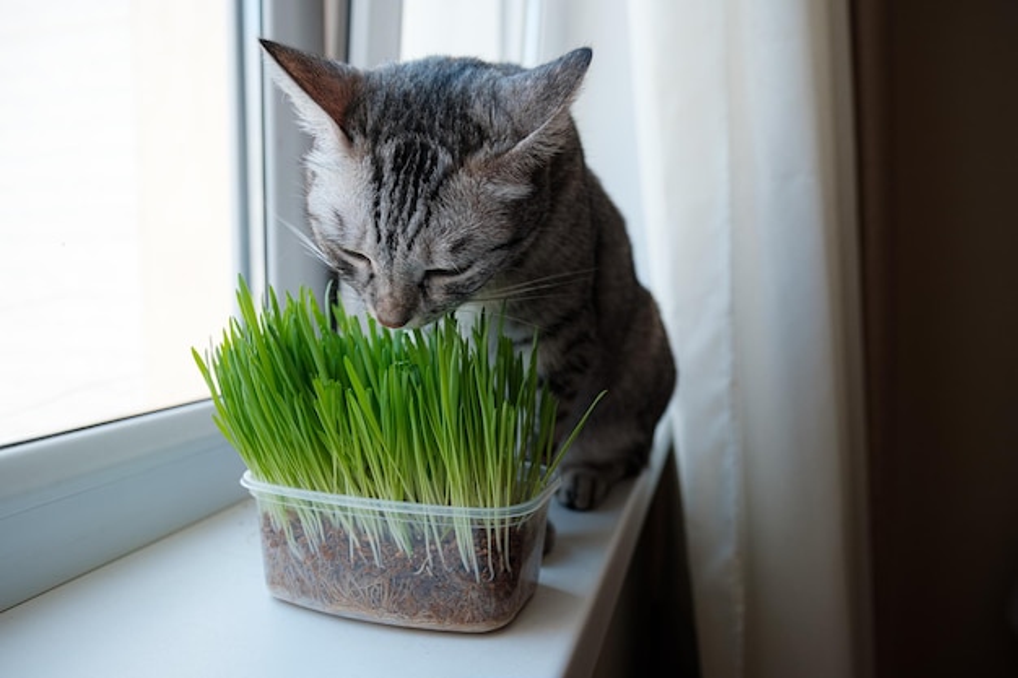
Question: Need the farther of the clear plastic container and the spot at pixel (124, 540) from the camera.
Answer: spot at pixel (124, 540)

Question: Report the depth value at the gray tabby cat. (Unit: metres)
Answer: 0.472

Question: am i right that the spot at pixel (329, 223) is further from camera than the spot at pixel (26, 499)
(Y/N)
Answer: Y.

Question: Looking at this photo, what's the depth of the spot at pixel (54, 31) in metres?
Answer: 0.462

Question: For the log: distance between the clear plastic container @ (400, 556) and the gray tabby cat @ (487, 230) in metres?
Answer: 0.177

